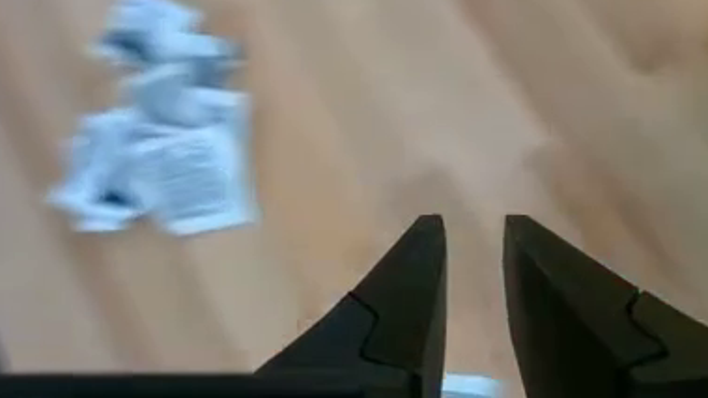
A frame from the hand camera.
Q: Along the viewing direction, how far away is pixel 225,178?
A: Depth: 30.0 cm.
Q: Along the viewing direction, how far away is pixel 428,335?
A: Depth: 6.9 cm.
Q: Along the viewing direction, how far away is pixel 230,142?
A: Depth: 29.3 cm.
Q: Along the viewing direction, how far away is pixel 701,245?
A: Depth: 22.3 cm.
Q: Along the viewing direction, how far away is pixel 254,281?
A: Depth: 30.4 cm.
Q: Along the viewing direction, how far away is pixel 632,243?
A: Depth: 23.3 cm.
